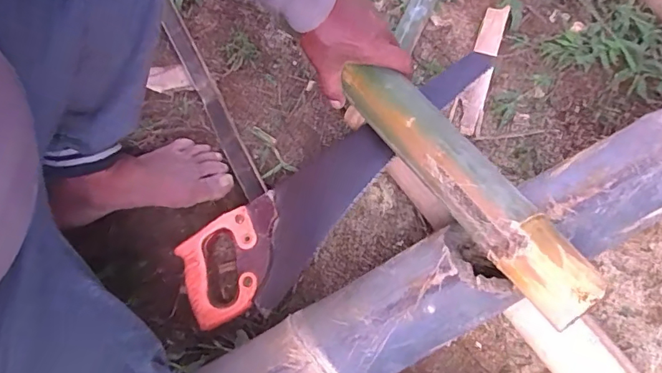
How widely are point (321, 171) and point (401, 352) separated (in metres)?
0.272

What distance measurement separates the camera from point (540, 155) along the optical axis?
25.93 inches

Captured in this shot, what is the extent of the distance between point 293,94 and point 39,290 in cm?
39.8

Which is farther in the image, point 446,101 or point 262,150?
point 262,150

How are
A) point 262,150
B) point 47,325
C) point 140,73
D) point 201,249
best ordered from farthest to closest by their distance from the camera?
point 262,150, point 201,249, point 140,73, point 47,325

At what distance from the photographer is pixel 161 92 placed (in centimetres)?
70.3

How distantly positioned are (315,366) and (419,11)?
51.5 cm

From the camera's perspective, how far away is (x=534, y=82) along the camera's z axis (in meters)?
0.684

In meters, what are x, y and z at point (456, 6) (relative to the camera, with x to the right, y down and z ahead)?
(0.187, -0.267, 0.723)

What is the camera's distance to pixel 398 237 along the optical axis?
62.1 cm

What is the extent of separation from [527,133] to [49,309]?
0.588 metres

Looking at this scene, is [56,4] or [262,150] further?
[262,150]

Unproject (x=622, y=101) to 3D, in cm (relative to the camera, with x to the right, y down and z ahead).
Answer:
(40.4, -11.8, 67.4)

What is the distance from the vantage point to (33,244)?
418mm

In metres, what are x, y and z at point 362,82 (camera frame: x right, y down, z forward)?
(0.034, -0.111, 0.520)

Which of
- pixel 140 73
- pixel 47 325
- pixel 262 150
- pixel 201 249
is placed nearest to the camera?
pixel 47 325

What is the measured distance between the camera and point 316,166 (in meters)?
0.648

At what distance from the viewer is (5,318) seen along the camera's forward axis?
0.381 metres

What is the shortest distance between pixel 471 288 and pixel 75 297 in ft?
1.156

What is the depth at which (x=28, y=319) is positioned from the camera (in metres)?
0.388

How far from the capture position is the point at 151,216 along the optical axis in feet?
2.081

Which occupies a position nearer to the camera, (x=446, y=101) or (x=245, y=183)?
(x=446, y=101)

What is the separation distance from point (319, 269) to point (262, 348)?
0.165 m
